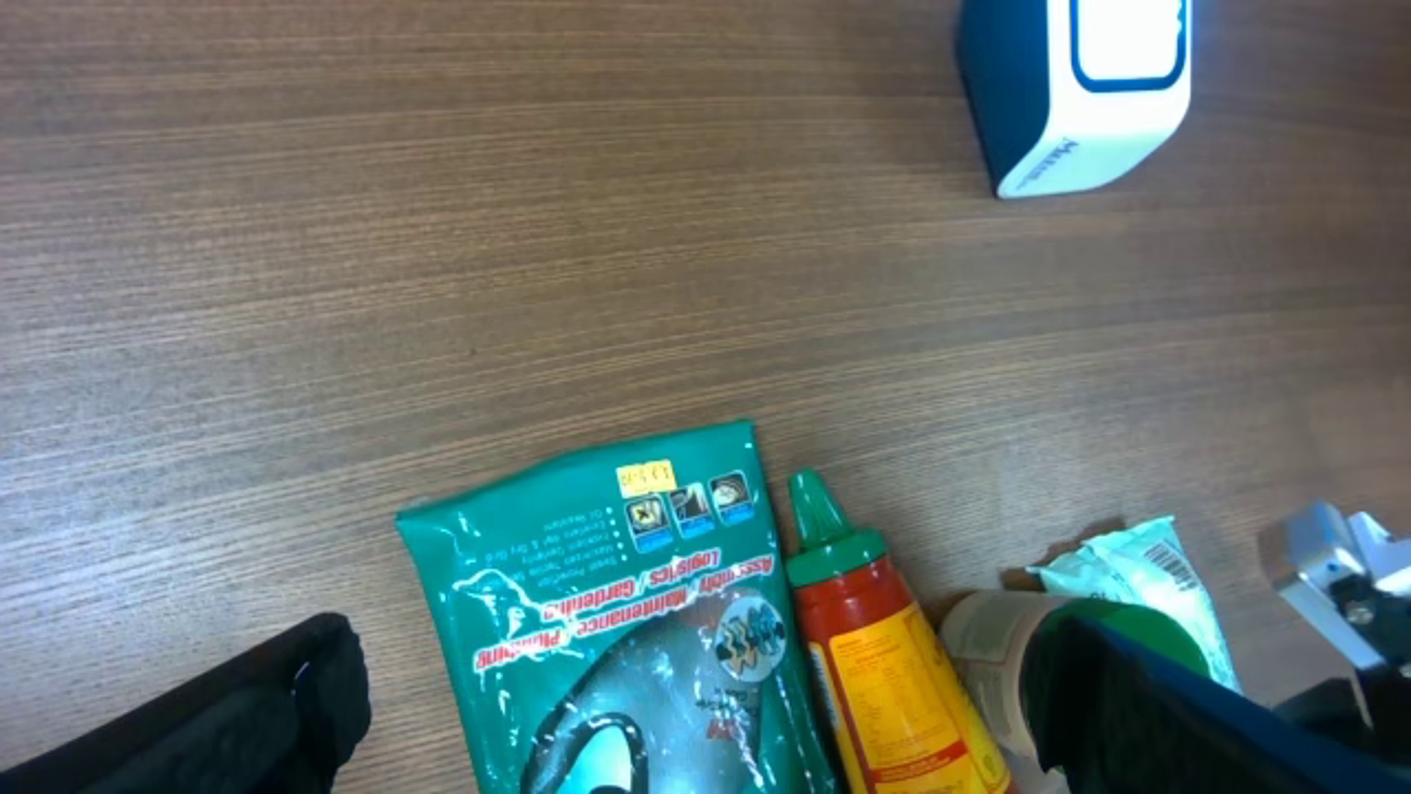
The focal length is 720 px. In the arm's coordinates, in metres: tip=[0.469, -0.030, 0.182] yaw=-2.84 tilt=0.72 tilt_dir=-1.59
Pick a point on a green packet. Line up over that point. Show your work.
Green packet: pixel (600, 565)
Spot straight below the gripper: (575, 590)
Offset right in the image ≈ 0.009 m
Offset up in the image ≈ 0.009 m
Image right, in the arm's axes = (cos(yaw), sin(yaw)) = (cos(-2.84), sin(-2.84)) = (-0.955, -0.297)
Image up, in the arm's axes = (-sin(yaw), cos(yaw)) = (0.297, -0.955)
Move = offset right × image right + offset up × image up = 0.009 × (-0.955, -0.297) + 0.009 × (0.297, -0.955) = (-0.006, -0.011) m
Goal = tip + move = (0.469, -0.030) + (-0.006, -0.011) = (0.463, -0.041) m
Length of the move = √((-0.006)² + (-0.011)²) = 0.013 m
Already lined up (within 0.02 m)? 0.013 < 0.02, so yes
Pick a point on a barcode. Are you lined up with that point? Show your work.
Barcode: pixel (1162, 554)
Spot straight below the gripper: (575, 590)
Offset right in the image ≈ 0.289 m
Offset up in the image ≈ 0.014 m
Image right, in the arm's axes = (cos(yaw), sin(yaw)) = (cos(-2.84), sin(-2.84)) = (-0.955, -0.297)
Image up, in the arm's axes = (-sin(yaw), cos(yaw)) = (0.297, -0.955)
Move = offset right × image right + offset up × image up = 0.289 × (-0.955, -0.297) + 0.014 × (0.297, -0.955) = (-0.272, -0.099) m
Goal = tip + move = (0.469, -0.030) + (-0.272, -0.099) = (0.197, -0.129) m
Length of the move = √((-0.272)² + (-0.099)²) = 0.289 m
Lined up (within 0.02 m)? 0.289 ≥ 0.02, so no
